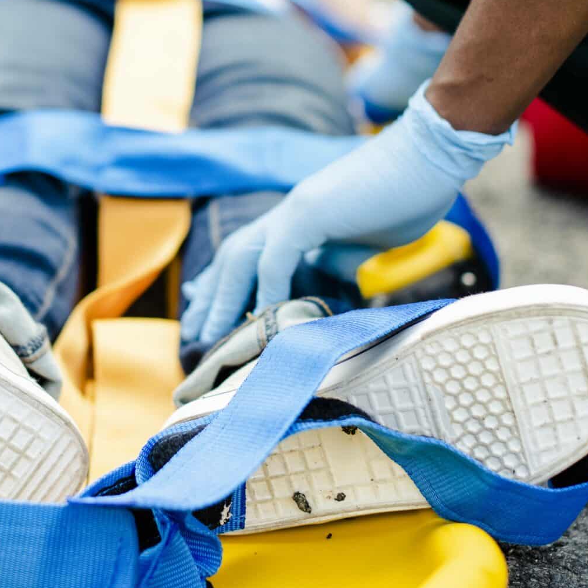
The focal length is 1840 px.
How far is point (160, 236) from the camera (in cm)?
129.3
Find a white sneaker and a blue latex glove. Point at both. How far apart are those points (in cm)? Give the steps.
White sneaker: at (455, 398), depth ≈ 106.9 cm
Blue latex glove: at (341, 213), depth ≈ 116.6 cm
Difference across the image ≈ 11.6 cm
Depth difference = 116.6 - 106.9 = 9.7 cm
Distance = sqrt(difference across the image^2 + depth difference^2) = sqrt(11.6^2 + 9.7^2) = 15.1 cm
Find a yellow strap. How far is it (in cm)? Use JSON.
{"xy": [126, 222], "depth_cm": 129.7}
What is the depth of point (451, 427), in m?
1.072
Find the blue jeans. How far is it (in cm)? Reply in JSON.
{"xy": [72, 78], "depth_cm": 142.3}
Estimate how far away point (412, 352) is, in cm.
107.1
